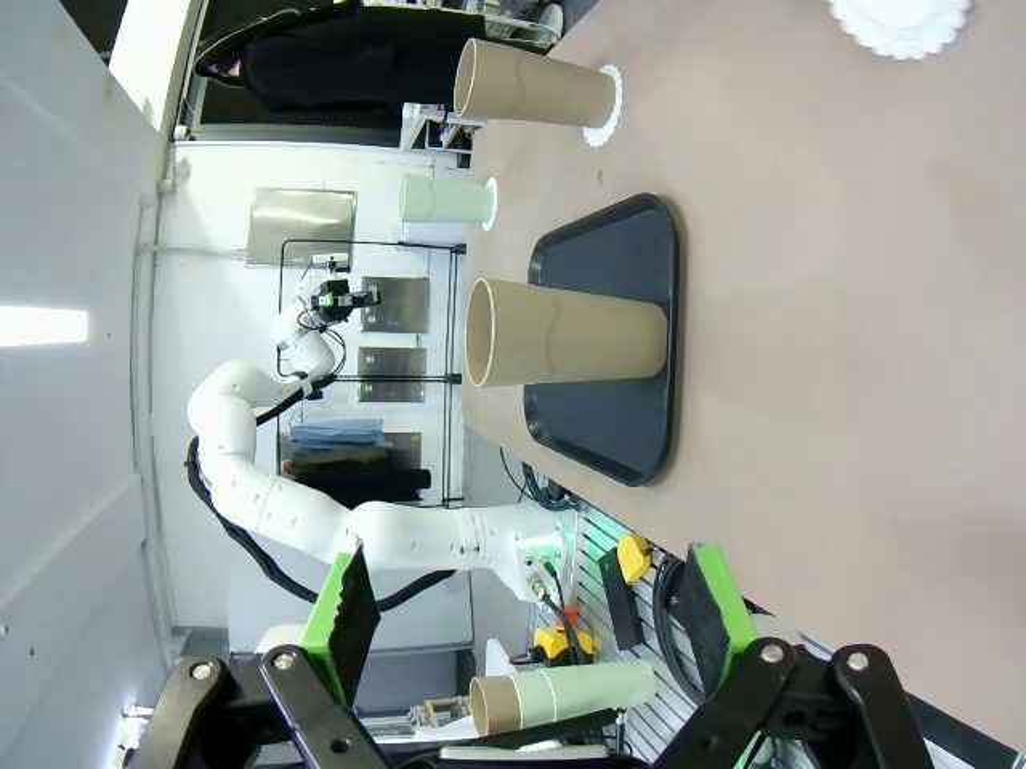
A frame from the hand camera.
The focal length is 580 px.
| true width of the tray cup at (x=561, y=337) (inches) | 2.8 |
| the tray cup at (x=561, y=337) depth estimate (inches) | 17.3 |
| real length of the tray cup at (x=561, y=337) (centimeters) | 16.9 |
